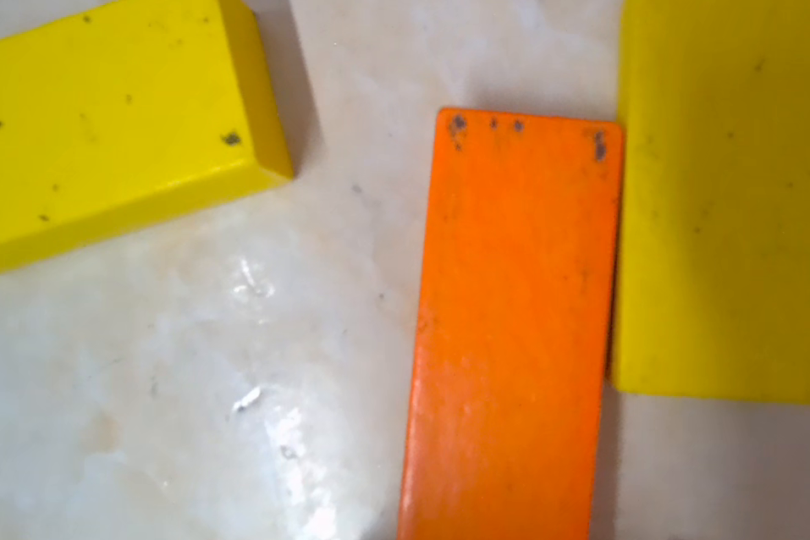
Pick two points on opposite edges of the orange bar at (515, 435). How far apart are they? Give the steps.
Physical size ≈ 2.9 cm
Edges: (408, 426), (597, 443)
Size in pixels = √((597 − 408)² + (443 − 426)²) = 190 px
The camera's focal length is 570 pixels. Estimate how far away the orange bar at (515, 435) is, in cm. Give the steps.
Depth = focal length × physical size / size in pixels = 570 × 2.9 / 190 = 8.7 cm
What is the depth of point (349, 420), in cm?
10.2
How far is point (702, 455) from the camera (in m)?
0.10
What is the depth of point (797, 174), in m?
0.09
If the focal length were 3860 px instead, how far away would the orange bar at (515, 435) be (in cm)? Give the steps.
Depth = focal length × physical size / size in pixels = 3860 × 2.9 / 190 = 58.9 cm
